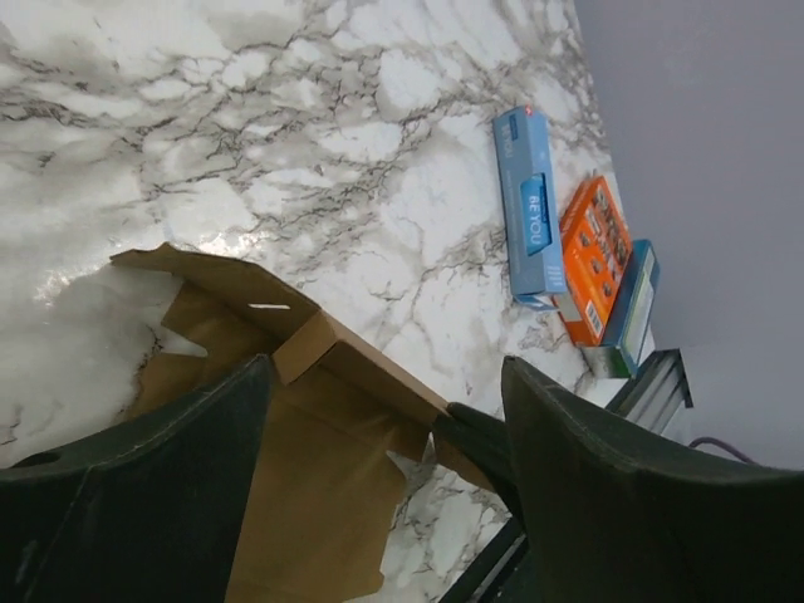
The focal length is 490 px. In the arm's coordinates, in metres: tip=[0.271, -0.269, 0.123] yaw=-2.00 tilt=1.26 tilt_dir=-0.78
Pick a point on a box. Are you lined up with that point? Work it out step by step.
Box: at (520, 128)
Where the gripper would land if lowered vertically: (218, 388)
Offset right in the picture ≈ 0.227 m
Offset up in the picture ≈ 0.224 m
Picture right, in the arm's axes = (cos(yaw), sin(yaw)) = (cos(-2.00), sin(-2.00)) = (-0.416, -0.909)
Picture up, in the arm's axes = (-sin(yaw), cos(yaw)) = (0.909, -0.416)
Move = offset right × picture right + offset up × picture up = 0.227 × (-0.416, -0.909) + 0.224 × (0.909, -0.416) = (0.109, -0.300) m
Goal = tip + move = (0.271, -0.269) + (0.109, -0.300) = (0.380, -0.569) m
Length of the move = √(0.109² + (-0.300)²) = 0.319 m
Lined up (within 0.02 m)? 0.319 ≥ 0.02, so no
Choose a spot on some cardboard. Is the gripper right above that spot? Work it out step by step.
Cardboard: at (328, 486)
Where the gripper would land if lowered vertically: (218, 388)
Offset right in the picture ≈ 0.064 m
Offset up in the picture ≈ -0.049 m
Picture right, in the arm's axes = (cos(yaw), sin(yaw)) = (cos(-2.00), sin(-2.00)) = (-0.416, -0.909)
Picture up, in the arm's axes = (-sin(yaw), cos(yaw)) = (0.909, -0.416)
Move = offset right × picture right + offset up × picture up = 0.064 × (-0.416, -0.909) + (-0.049) × (0.909, -0.416) = (-0.071, -0.038) m
Goal = tip + move = (0.271, -0.269) + (-0.071, -0.038) = (0.200, -0.307) m
Length of the move = √((-0.071)² + (-0.038)²) = 0.081 m
Lined up (within 0.02 m)? 0.081 ≥ 0.02, so no
